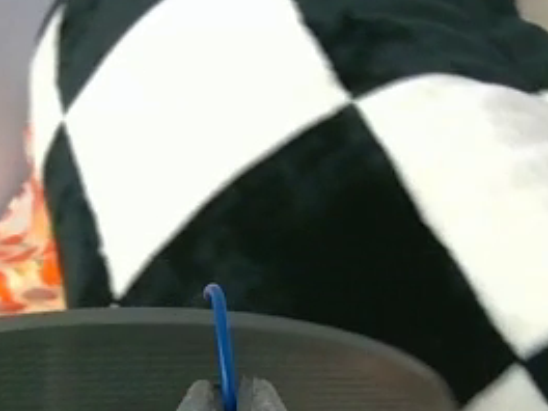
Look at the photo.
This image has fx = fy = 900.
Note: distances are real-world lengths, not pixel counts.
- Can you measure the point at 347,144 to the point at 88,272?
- approx 169 mm
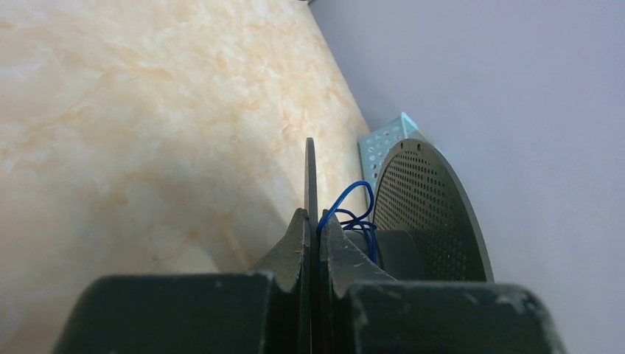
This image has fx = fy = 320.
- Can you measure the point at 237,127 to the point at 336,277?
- approx 265 mm
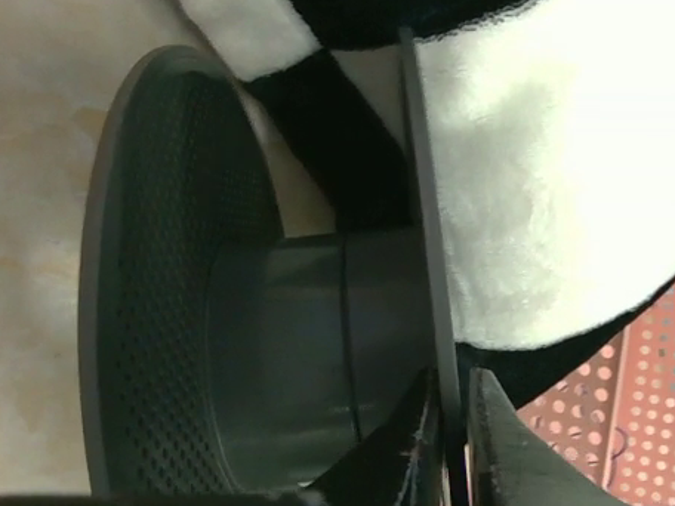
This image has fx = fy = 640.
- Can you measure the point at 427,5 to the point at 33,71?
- approx 137 mm
